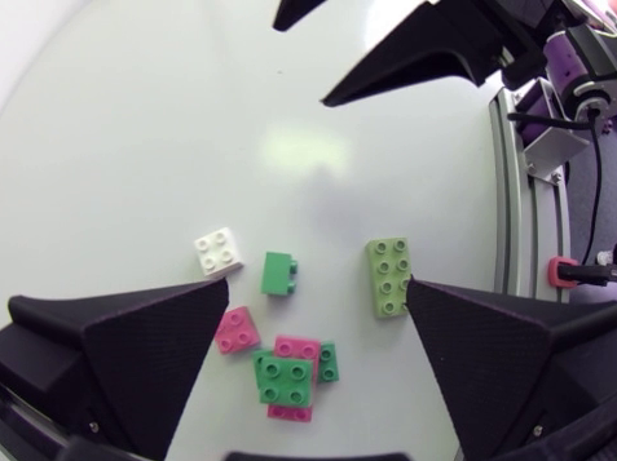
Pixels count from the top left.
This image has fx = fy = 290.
When pixel columns are numbered from the left, which object has the smaller column index, the white brick at [217, 251] or the lime brick at [389, 275]?
The white brick
Excluding the object nearer the right edge of the view, which one remains, the white brick at [217, 251] or the lime brick at [389, 275]?
The white brick
